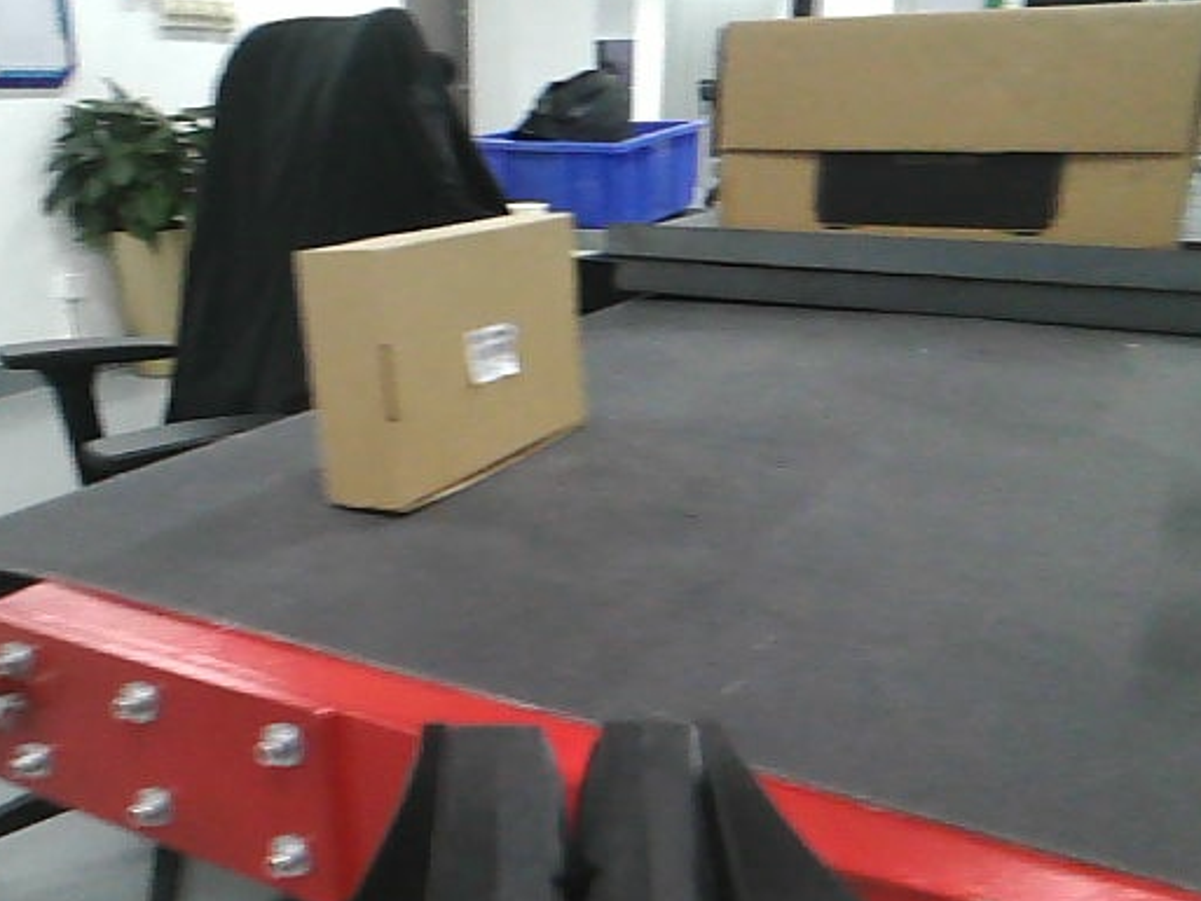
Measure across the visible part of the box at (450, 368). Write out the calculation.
Actual size ≈ 15.3 cm
Edges: (431, 231), (466, 484)
Size in the image = √((466 - 431)² + (484 - 231)²) = 255 px
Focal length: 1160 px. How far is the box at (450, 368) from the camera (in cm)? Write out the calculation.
Depth = focal length × actual size / size in the image = 1160 × 15.3 / 255 = 69.6 cm
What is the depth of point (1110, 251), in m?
1.051
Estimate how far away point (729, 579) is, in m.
0.582
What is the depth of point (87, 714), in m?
0.524
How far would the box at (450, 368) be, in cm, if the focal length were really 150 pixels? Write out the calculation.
Depth = focal length × actual size / size in the image = 150 × 15.3 / 255 = 9.0 cm
